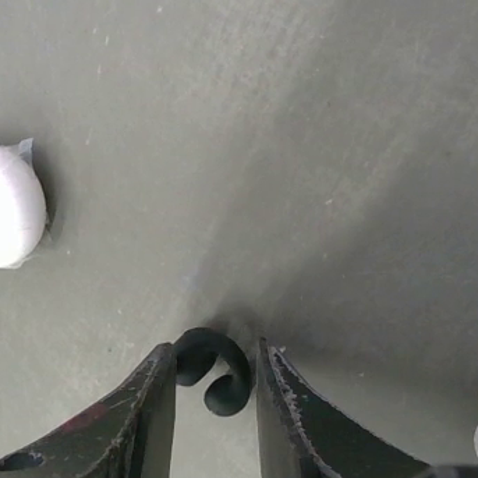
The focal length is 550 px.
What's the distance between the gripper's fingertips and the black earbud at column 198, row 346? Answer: 1 cm.
